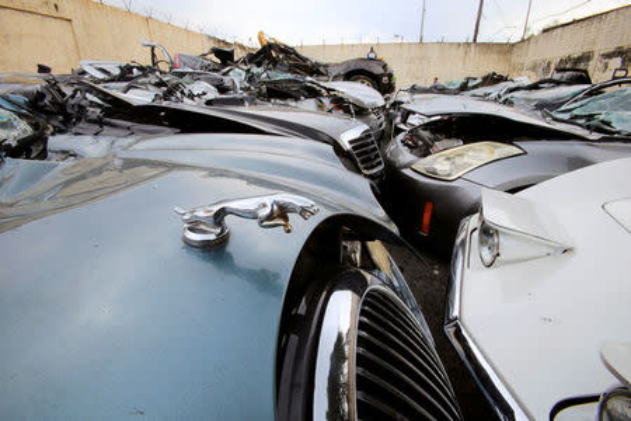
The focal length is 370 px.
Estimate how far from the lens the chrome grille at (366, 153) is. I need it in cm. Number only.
217.2
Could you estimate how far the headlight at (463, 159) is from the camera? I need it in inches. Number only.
68.9
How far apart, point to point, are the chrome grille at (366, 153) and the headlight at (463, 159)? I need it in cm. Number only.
58.7
